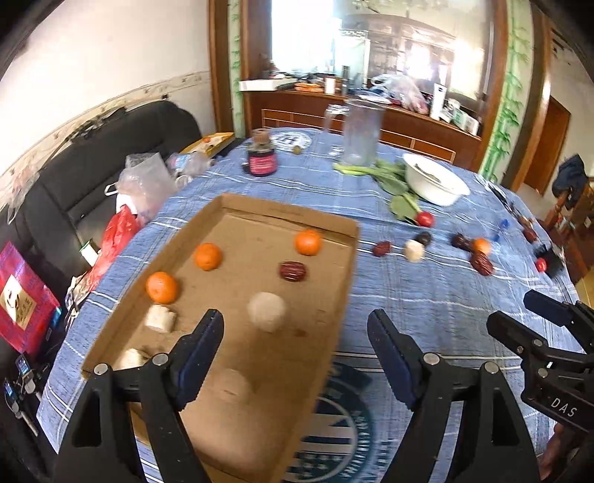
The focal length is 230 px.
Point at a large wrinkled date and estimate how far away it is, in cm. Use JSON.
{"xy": [289, 270], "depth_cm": 24.4}
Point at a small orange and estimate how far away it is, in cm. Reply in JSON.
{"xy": [162, 287], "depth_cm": 20.8}
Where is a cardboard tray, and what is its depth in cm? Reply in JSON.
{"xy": [250, 441], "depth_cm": 13.6}
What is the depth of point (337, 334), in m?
0.177
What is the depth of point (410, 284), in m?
0.255
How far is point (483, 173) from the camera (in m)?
0.832
